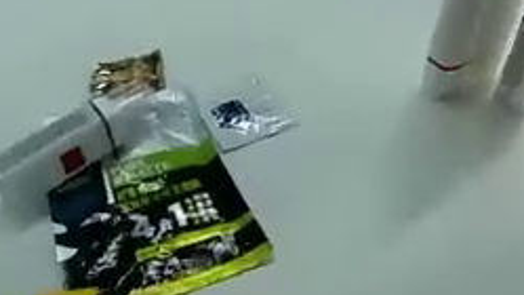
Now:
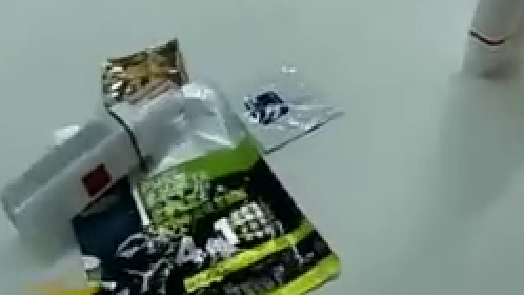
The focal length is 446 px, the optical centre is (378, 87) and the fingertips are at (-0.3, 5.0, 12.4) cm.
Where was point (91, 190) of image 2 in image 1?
[67, 168]
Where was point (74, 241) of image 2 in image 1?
[48, 210]
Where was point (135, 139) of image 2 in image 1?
[110, 129]
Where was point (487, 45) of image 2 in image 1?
[442, 70]
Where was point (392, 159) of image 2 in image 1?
[338, 167]
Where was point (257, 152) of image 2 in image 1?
[215, 151]
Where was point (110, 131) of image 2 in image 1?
[89, 120]
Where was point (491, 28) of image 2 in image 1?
[446, 54]
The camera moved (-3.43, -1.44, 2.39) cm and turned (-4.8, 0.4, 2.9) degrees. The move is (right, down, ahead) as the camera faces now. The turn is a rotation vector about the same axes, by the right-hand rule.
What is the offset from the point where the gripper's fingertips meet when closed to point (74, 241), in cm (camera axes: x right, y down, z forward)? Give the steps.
Match in image 1: (48, 210)
Lens distortion: too large to triangulate
Estimated depth ≈ 18.2 cm
Right of the camera ≈ -15.8 cm
Down from the camera ≈ 8.0 cm
From the fingertips = (right, down, depth) − fingertips = (-15.8, 8.0, 18.2) − (-0.3, 5.0, 12.4) = (-15.5, 3.0, 5.8) cm
If I closed now, would that point be between the fingertips? no
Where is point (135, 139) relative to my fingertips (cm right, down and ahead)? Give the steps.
Match in image 1: (110, 129)
Lens distortion: too large to triangulate
Estimated depth ≈ 21.3 cm
Right of the camera ≈ -13.1 cm
Down from the camera ≈ 2.8 cm
From the fingertips = (right, down, depth) − fingertips = (-13.1, 2.8, 21.3) − (-0.3, 5.0, 12.4) = (-12.8, -2.2, 8.9) cm
If I closed now, would that point be between the fingertips? no
